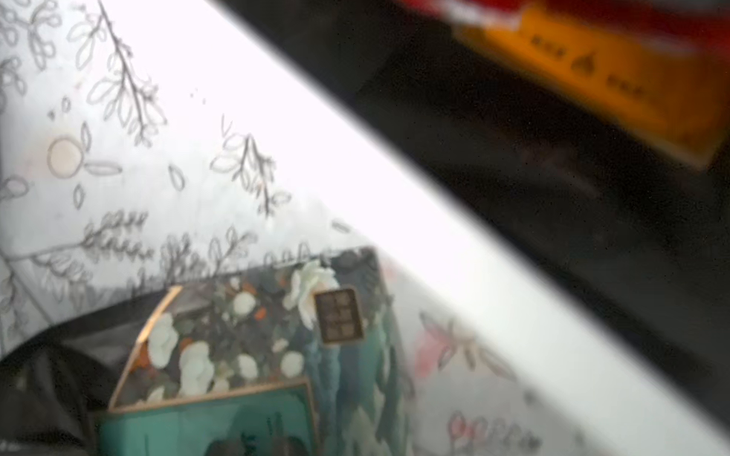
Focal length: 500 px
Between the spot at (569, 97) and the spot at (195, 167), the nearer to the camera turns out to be the spot at (569, 97).
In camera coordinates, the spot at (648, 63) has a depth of seventy-eight millimetres.
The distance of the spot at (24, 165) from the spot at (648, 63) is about one hundred twenty millimetres.
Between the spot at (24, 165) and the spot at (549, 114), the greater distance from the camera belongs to the spot at (24, 165).
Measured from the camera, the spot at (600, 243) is seventy-seven millimetres away.
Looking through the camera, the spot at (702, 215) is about seventy-seven millimetres away.
